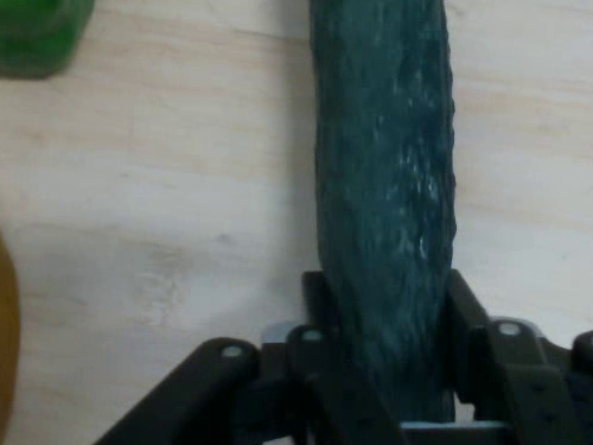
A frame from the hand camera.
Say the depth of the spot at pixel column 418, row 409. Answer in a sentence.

Measured from the camera, the spot at pixel column 418, row 409 is 170 mm away.

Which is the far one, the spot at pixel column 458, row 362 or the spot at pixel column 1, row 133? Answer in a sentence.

Between the spot at pixel column 458, row 362 and the spot at pixel column 1, row 133, the greater distance from the camera belongs to the spot at pixel column 1, row 133.

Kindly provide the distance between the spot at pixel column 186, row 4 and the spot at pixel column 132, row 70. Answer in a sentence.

A straight line from the spot at pixel column 186, row 4 to the spot at pixel column 132, row 70 would be 31 mm long.

